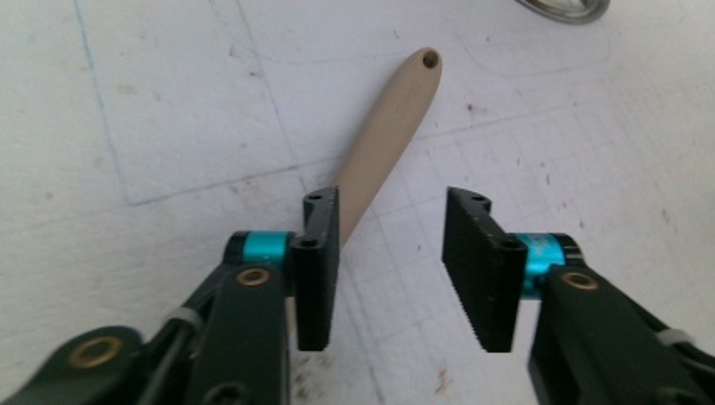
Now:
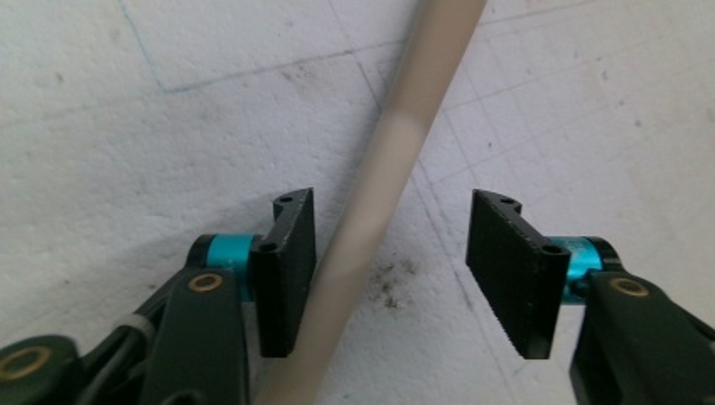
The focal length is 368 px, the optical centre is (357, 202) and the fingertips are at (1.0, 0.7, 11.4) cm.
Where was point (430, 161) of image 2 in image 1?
[357, 263]
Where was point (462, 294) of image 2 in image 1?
[375, 389]
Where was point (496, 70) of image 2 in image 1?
[433, 178]
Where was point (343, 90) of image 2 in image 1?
[282, 200]
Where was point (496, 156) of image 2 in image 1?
[425, 258]
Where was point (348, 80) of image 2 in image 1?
[288, 191]
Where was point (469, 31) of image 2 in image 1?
[407, 136]
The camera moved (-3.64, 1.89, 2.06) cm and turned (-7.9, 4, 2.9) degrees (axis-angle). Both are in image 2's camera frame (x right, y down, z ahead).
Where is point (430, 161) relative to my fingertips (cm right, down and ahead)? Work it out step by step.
Match in image 1: (357, 263)
Lens distortion: small
With the camera's turn undone = (357, 263) rotated by (7.9, -4, -2.9) degrees = (333, 212)
Parallax in x = 333 - 430 = -97 px
Pixels from centre = 333 - 357 = -24 px
Depth = (focal length * move right - pixels from centre * move ahead) / parallax = (368 * (-3.64) - (-24) * 2.06) / (-97) = (-1339.52 - (-49.44)) / (-97) = -1290.08 / (-97) = 13.3 cm
Right of the camera = (x - centre x) * depth / focal length = (430 - 357) * 13.3 / 368 = 2.6 cm
Down from the camera = (y - centre y) * depth / focal length = (161 - 202) * 13.3 / 368 = -1.5 cm
Offset = (right, down, depth) - fingertips = (2.6, -1.5, 13.3) - (1.0, 0.7, 11.4) = (1.6, -2.2, 1.9) cm
Is that point where the fingertips would close? no
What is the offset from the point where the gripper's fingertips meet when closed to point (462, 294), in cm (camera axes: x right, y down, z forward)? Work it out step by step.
Match in image 1: (375, 389)
Lens distortion: small
With the camera's turn undone = (375, 389) rotated by (7.9, -4, -2.9) degrees = (357, 328)
Parallax in x = 357 - 462 = -105 px
Pixels from centre = 357 - 357 = 0 px
Depth = (focal length * move right - pixels from centre * move ahead) / parallax = (368 * (-3.64) - 0 * 2.06) / (-105) = (-1339.52 - 0) / (-105) = -1339.52 / (-105) = 12.8 cm
Right of the camera = (x - centre x) * depth / focal length = (462 - 357) * 12.8 / 368 = 3.7 cm
Down from the camera = (y - centre y) * depth / focal length = (294 - 202) * 12.8 / 368 = 3.2 cm
Offset = (right, down, depth) - fingertips = (3.7, 3.2, 12.8) - (1.0, 0.7, 11.4) = (2.7, 2.5, 1.4) cm
Is that point where the fingertips would close? no
